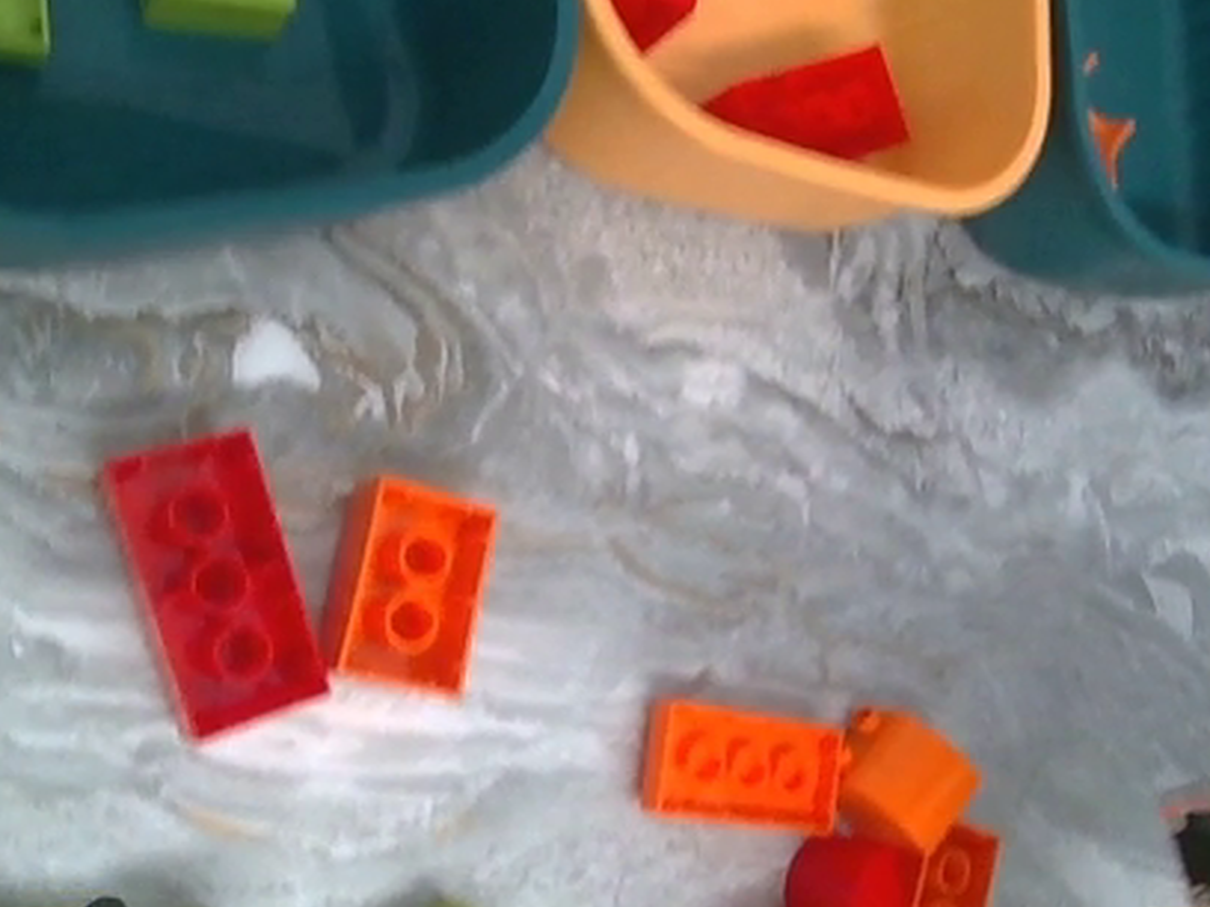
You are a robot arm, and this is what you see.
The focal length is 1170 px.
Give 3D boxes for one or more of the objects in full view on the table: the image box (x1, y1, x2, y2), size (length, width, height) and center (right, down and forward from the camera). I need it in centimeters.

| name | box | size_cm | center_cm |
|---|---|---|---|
| orange toy brick | [326, 477, 495, 694] | [4.6, 3.5, 2.3] | [-5.1, 3.2, 28.4] |
| orange toy brick | [839, 708, 982, 854] | [3.4, 3.4, 3.1] | [8.6, 9.9, 35.1] |

